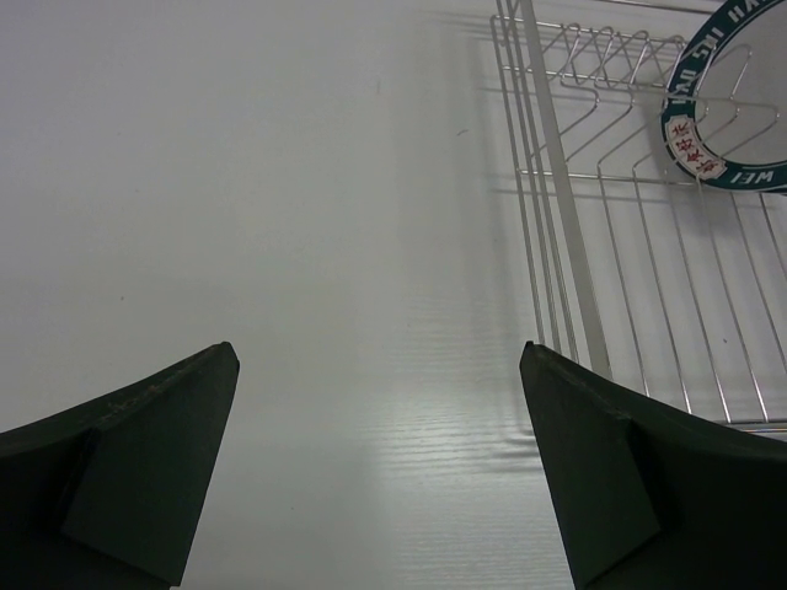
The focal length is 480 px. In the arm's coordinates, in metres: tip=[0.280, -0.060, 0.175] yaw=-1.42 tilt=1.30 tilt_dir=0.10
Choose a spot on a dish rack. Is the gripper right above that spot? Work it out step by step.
Dish rack: pixel (657, 271)
Spot straight below the gripper: (340, 437)
Offset right in the picture: about 0.251 m
Offset up in the picture: about 0.133 m
Picture right, in the arm's axes = (cos(yaw), sin(yaw)) = (cos(-1.42), sin(-1.42)) = (0.150, -0.989)
Picture up, in the arm's axes = (-sin(yaw), cos(yaw)) = (0.989, 0.150)
Move = offset right * picture right + offset up * picture up = 0.251 * (0.150, -0.989) + 0.133 * (0.989, 0.150) = (0.169, -0.228) m
Target = tip + move = (0.280, -0.060) + (0.169, -0.228) = (0.449, -0.288) m
Distance to move = sqrt(0.169^2 + (-0.228)^2) = 0.284 m
Lined up (within 0.02 m)? 0.284 >= 0.02, so no
